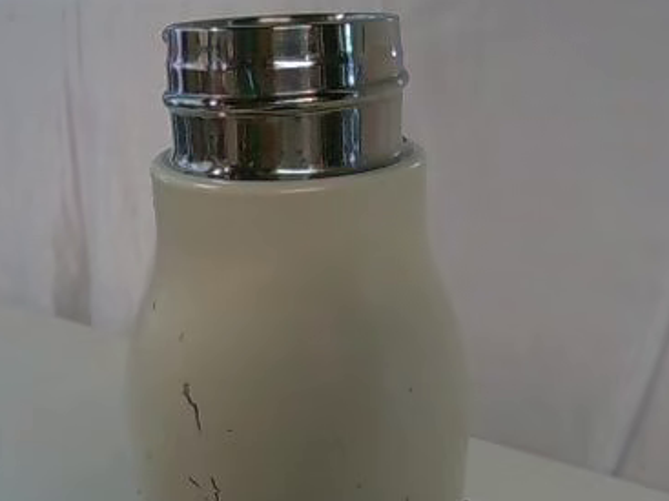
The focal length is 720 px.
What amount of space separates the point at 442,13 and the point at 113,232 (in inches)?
14.63

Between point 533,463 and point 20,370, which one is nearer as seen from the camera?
point 533,463

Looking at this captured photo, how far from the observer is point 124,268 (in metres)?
0.690

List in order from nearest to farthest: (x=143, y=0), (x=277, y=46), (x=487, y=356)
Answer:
(x=277, y=46) < (x=487, y=356) < (x=143, y=0)

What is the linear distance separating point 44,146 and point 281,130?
0.655m

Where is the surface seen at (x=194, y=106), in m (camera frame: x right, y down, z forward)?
(-0.023, -0.023, 0.117)

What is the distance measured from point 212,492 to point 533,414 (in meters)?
0.434

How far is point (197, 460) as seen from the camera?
0.410 feet

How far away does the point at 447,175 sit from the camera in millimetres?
508

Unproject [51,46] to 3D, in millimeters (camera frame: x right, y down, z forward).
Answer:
(-264, -191, 662)

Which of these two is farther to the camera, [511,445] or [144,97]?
[144,97]

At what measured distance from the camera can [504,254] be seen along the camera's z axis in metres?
0.503

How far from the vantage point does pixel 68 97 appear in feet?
2.189

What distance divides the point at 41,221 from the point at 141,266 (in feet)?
0.460

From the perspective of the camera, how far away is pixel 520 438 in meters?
0.530

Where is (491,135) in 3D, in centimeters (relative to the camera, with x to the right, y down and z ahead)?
(10.2, -7.5, 48.8)

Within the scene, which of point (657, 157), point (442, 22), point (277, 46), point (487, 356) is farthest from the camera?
point (487, 356)

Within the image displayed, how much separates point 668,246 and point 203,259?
40.2 cm

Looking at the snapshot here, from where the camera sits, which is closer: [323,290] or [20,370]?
[323,290]

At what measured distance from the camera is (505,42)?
0.470 m

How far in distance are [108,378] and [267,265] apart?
1.585 ft

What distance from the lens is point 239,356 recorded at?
0.386 feet

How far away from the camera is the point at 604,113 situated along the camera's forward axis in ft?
1.484
